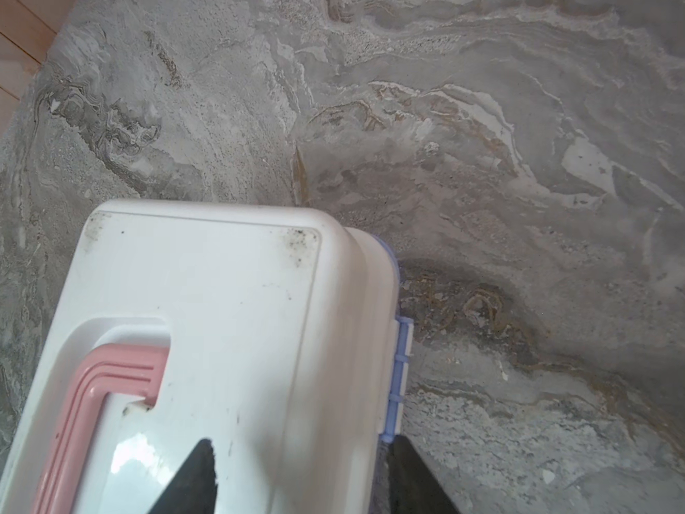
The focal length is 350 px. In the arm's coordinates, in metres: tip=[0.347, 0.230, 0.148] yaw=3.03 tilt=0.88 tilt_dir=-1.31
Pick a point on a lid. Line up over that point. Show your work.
Lid: pixel (225, 277)
Going straight down, the gripper lands at: (302, 452)
Gap right in the picture: about -0.028 m
Gap up in the picture: about 0.052 m
Picture right, in the arm's axes = (cos(yaw), sin(yaw)) = (cos(3.03), sin(3.03)) = (-0.994, 0.111)
Picture up, in the arm's axes = (-sin(yaw), cos(yaw)) = (-0.111, -0.994)
Move = gap right * picture right + gap up * picture up = -0.028 * (-0.994, 0.111) + 0.052 * (-0.111, -0.994) = (0.022, -0.055) m
New position = tip + move = (0.347, 0.230) + (0.022, -0.055) = (0.369, 0.175) m
Distance to move = sqrt(0.022^2 + (-0.055)^2) = 0.059 m
Already lined up (within 0.02 m)? 0.059 >= 0.02, so no
